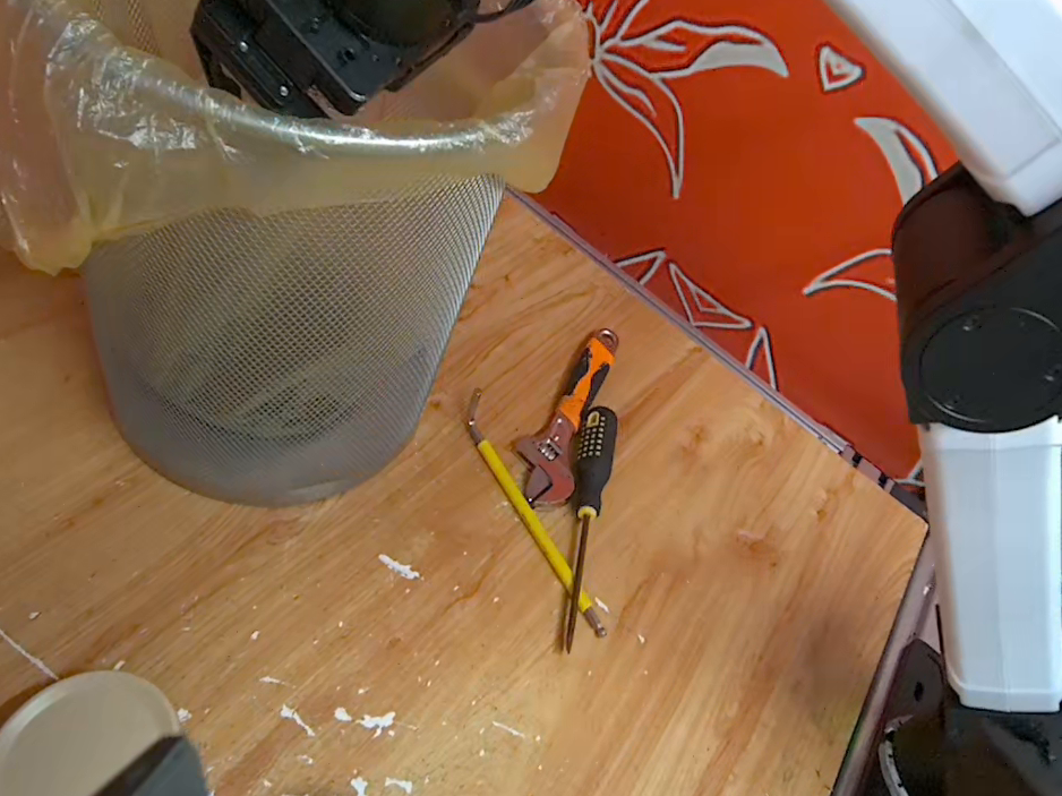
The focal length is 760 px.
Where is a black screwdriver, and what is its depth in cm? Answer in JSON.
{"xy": [600, 425], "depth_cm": 60.7}
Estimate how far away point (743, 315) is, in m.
0.830
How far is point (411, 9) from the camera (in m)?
0.299
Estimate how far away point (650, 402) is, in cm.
68.1
